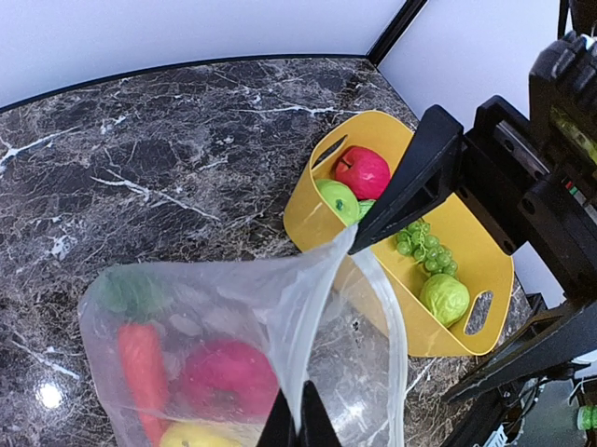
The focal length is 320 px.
- What depth does the camera see the spot at (457, 282) at? Use centimeters.
= 38.5
- Which one's nearer, the spot at (182, 115) or the spot at (26, 335)?
= spot at (26, 335)
- Seen from the camera, which is farther off, the spot at (262, 111) or the spot at (119, 245)?
= spot at (262, 111)
- Along the viewing direction, how far away is the spot at (367, 15)? Use centimeters.
= 60.0
- Estimate how far from the lens the spot at (79, 44) is. Use centimeters.
= 34.1
- What is the Euclidean distance between the spot at (262, 111) and the spot at (367, 15)? Use centimeters.
= 38.5
